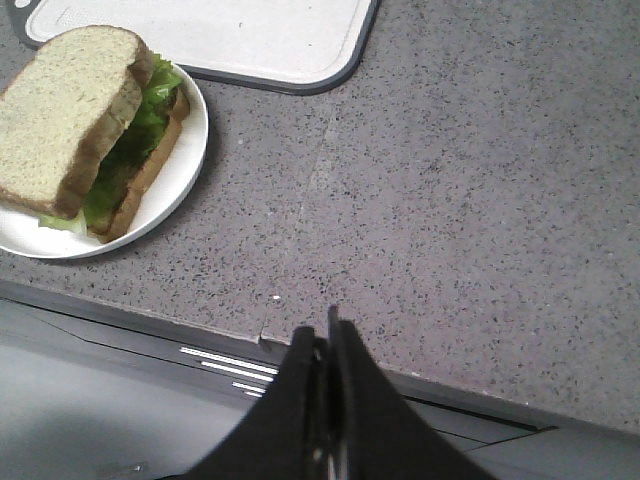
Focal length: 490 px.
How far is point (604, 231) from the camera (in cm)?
31.5
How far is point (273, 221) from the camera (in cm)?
34.1
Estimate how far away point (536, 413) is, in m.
0.280
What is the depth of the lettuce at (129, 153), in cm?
34.9
